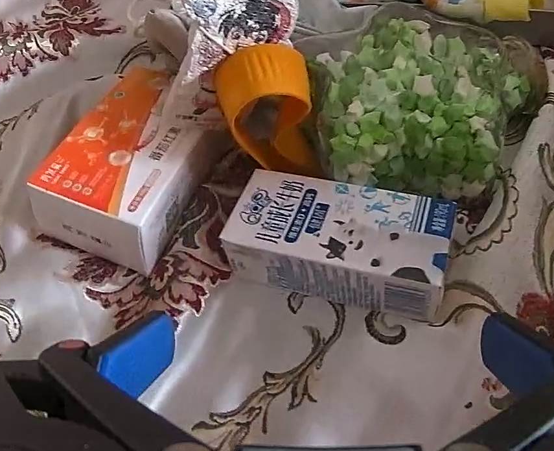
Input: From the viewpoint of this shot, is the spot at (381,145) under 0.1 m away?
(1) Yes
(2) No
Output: 2
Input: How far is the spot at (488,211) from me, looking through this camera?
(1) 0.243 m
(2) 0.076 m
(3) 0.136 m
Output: 1
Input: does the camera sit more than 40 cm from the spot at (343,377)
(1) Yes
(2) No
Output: 2
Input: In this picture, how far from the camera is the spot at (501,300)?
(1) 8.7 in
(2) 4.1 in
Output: 1
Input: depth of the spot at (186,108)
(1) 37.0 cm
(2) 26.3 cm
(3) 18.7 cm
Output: 2
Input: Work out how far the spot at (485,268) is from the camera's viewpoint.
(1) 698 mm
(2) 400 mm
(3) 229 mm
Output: 3
